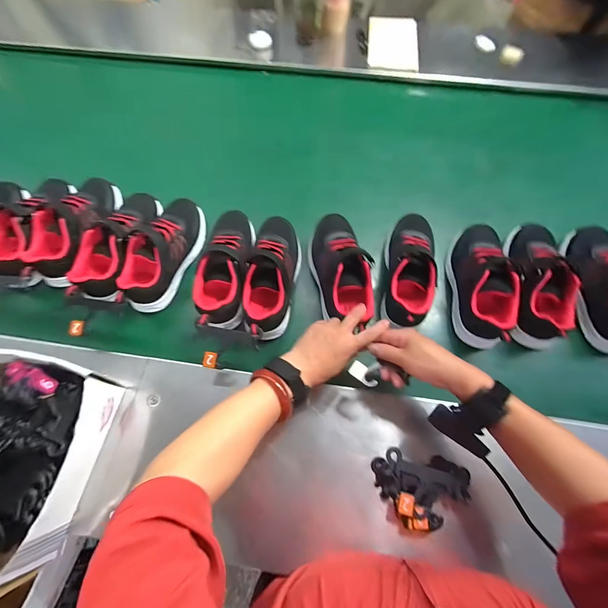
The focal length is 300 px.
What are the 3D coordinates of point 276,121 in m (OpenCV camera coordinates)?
(-0.072, -0.480, 0.794)

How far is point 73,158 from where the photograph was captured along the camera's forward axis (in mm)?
1612

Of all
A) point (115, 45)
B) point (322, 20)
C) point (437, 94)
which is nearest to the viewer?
point (322, 20)

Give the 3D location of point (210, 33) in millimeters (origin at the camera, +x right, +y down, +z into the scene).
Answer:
(-527, -1517, 1696)

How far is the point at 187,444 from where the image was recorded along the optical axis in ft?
0.999

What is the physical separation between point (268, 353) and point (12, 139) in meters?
1.809

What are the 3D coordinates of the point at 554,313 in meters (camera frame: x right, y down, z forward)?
(0.416, 0.015, 0.500)

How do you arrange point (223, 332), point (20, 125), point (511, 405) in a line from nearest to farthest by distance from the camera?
point (511, 405) → point (223, 332) → point (20, 125)

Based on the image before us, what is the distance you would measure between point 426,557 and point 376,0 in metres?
2.755

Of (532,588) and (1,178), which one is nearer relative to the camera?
(532,588)

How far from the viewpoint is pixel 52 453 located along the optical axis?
1.169 feet

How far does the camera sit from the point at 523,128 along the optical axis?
0.994m

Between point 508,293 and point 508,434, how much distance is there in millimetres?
237

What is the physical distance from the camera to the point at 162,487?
0.258 m

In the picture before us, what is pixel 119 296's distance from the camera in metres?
0.479

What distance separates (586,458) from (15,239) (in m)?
0.875

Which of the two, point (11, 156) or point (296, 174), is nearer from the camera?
point (296, 174)

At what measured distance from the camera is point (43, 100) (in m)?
1.428

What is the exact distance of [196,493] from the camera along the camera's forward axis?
26.8cm

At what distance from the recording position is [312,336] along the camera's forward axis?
41.1cm

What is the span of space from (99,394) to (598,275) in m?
0.838

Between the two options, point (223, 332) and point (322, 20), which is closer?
point (223, 332)

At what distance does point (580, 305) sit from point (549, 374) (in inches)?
5.49
